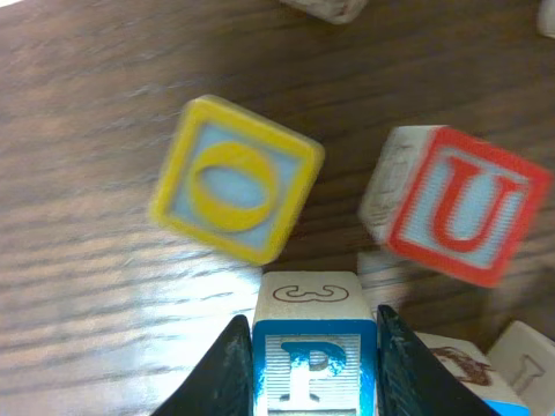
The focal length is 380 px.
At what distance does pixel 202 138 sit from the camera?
0.263 feet

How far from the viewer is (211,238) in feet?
0.277

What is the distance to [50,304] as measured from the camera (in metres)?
0.122

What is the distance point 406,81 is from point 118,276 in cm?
10.5

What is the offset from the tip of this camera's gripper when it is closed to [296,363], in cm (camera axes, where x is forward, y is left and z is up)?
(-0.9, 0.2, -0.1)

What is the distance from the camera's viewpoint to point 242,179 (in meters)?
0.082

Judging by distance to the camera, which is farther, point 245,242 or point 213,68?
point 213,68

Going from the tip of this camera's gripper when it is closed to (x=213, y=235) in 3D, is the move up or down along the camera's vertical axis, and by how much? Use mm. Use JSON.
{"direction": "up", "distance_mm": 28}

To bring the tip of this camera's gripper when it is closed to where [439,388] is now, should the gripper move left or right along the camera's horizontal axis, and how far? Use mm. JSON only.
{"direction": "right", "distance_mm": 19}

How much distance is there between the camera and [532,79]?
0.104m

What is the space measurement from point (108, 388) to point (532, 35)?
0.561 feet

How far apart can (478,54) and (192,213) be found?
9.0cm

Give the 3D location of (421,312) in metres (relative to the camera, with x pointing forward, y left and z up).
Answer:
(0.119, -0.047, -0.034)

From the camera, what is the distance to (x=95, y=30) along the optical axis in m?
0.105

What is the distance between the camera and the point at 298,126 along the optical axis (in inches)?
4.28

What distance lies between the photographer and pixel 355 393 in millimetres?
86

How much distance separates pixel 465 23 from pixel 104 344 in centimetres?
14.7

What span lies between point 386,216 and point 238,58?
60mm

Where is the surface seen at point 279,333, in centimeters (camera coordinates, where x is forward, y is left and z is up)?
(8.5, -0.1, -2.8)

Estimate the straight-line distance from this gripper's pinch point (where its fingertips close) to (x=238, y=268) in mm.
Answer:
33

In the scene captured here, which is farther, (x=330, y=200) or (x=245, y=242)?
(x=330, y=200)

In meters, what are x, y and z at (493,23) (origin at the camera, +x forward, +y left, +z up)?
(0.101, -0.061, 0.052)

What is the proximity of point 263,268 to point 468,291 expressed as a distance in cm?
6.7

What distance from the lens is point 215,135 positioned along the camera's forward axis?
80mm
